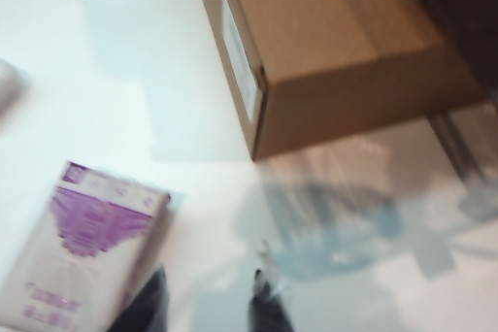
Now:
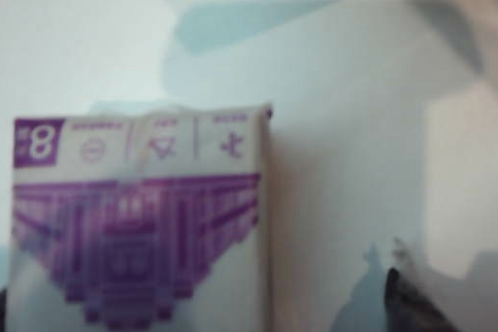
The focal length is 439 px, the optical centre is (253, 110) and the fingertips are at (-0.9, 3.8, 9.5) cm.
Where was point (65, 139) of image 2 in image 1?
[86, 176]
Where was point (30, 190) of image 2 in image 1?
[62, 189]
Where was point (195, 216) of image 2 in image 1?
[121, 222]
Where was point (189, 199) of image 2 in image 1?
[122, 215]
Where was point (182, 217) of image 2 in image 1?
[115, 221]
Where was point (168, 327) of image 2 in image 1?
[92, 260]
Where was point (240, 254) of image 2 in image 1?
[130, 243]
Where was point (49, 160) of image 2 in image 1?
[76, 181]
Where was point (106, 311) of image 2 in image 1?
[71, 245]
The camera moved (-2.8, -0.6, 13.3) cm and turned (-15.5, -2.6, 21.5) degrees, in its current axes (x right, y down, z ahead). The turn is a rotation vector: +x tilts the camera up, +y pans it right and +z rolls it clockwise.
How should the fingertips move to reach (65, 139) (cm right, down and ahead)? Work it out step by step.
Same point in image 1: (86, 176)
Lens distortion: small
Without the rotation = (86, 176) rotated by (15.5, 2.6, -21.5) degrees = (124, 110)
Parallax in x = 124 − 65 = 59 px
Pixels from centre = 124 − 253 = -129 px
Depth = (focal length × move right − pixels from centre × move ahead) / parallax = (439 × (-2.8) − (-129) × 13.3) / 59 = (-1229.2 − (-1715.7)) / 59 = 486.5 / 59 = 8.2 cm
Right of the camera = (x − centre x) × depth / focal length = (65 − 253) × 8.2 / 439 = -3.5 cm
Down from the camera = (y − centre y) × depth / focal length = (139 − 110) × 8.2 / 439 = 0.5 cm
Offset = (right, down, depth) − fingertips = (-3.5, 0.5, 8.2) − (-0.9, 3.8, 9.5) = (-2.6, -3.3, -1.3) cm
If I closed now, would that point be between the fingertips? no
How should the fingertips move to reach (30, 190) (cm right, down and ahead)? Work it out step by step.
Same point in image 1: (62, 189)
Lens distortion: small
Without the rotation = (62, 189) rotated by (15.5, 2.6, -21.5) degrees = (109, 130)
Parallax in x = 109 − 30 = 79 px
Pixels from centre = 109 − 253 = -144 px
Depth = (focal length × move right − pixels from centre × move ahead) / parallax = (439 × (-2.8) − (-144) × 13.3) / 79 = (-1229.2 − (-1915.2)) / 79 = 686 / 79 = 8.7 cm
Right of the camera = (x − centre x) × depth / focal length = (30 − 253) × 8.7 / 439 = -4.4 cm
Down from the camera = (y − centre y) × depth / focal length = (190 − 110) × 8.7 / 439 = 1.6 cm
Offset = (right, down, depth) − fingertips = (-4.4, 1.6, 8.7) − (-0.9, 3.8, 9.5) = (-3.5, -2.2, -0.8) cm
If I closed now, would that point be between the fingertips? no
